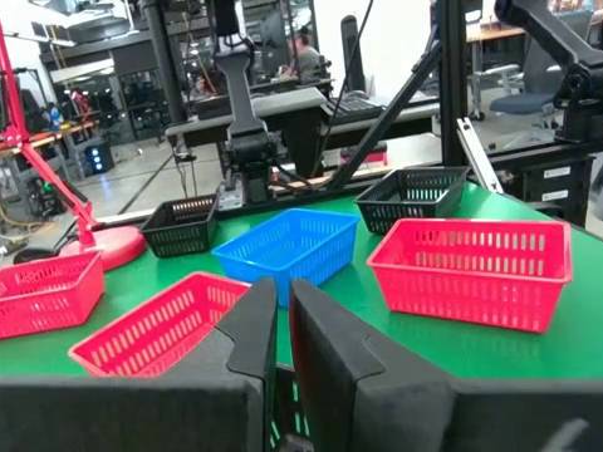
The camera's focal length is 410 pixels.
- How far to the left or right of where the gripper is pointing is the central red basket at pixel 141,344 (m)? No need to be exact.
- left: 0.11 meters
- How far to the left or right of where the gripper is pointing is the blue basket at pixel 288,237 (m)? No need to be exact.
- right: 0.05 meters
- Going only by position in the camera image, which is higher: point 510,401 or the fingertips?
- the fingertips
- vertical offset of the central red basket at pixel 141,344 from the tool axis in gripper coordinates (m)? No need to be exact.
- down: 0.17 meters
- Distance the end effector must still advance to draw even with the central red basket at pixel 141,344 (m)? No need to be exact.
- approximately 0.22 meters
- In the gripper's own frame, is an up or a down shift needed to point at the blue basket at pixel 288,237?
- down
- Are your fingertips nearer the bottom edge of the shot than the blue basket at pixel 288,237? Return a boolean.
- true
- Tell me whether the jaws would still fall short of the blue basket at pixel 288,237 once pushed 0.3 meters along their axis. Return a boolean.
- true
